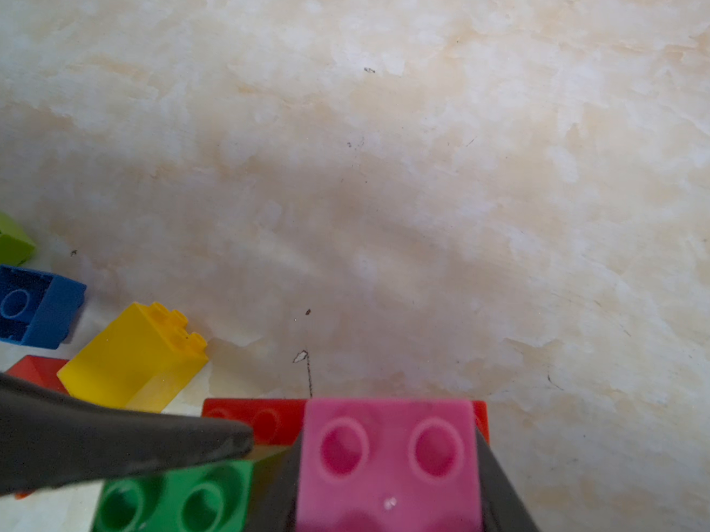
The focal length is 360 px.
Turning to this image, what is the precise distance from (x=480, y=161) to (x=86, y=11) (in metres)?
0.316

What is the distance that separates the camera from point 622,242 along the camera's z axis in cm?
18.8

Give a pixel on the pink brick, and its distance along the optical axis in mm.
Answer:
(389, 483), 66 mm

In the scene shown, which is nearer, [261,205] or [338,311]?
[338,311]

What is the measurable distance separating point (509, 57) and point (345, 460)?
0.850 ft

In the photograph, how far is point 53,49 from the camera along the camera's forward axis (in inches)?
10.83

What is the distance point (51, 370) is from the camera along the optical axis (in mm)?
177

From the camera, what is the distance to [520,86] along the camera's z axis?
0.226 metres

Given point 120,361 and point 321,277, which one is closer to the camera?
point 120,361

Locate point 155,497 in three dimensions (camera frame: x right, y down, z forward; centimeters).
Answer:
(-4.0, 4.4, 8.2)

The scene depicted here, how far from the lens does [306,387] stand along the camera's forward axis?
186 millimetres

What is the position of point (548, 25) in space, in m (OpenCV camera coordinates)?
(0.141, -0.164, 0.239)

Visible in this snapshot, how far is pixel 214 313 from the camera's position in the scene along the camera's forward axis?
0.202 m

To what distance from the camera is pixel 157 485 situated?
0.271 ft

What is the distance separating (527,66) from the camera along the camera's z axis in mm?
230

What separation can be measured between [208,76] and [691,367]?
1.070 feet

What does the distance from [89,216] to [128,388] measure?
118 millimetres

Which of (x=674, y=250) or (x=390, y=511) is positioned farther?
(x=674, y=250)
